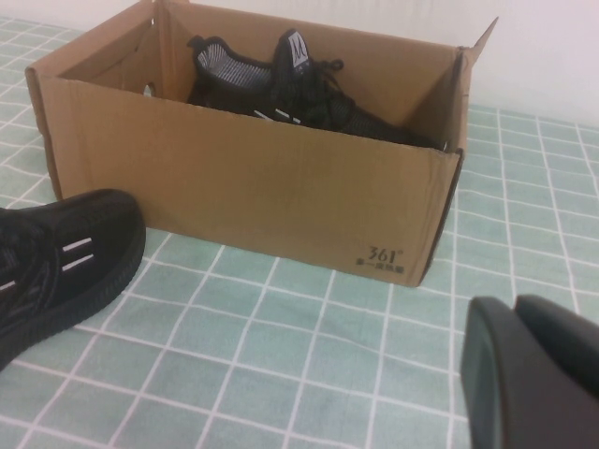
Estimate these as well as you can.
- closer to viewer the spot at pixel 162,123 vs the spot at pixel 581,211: spot at pixel 162,123
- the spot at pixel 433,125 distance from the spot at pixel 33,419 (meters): 0.397
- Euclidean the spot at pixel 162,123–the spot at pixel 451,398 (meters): 0.262
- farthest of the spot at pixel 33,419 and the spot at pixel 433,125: spot at pixel 433,125
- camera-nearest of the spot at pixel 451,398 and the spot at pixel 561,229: spot at pixel 451,398
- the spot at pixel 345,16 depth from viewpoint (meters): 0.690
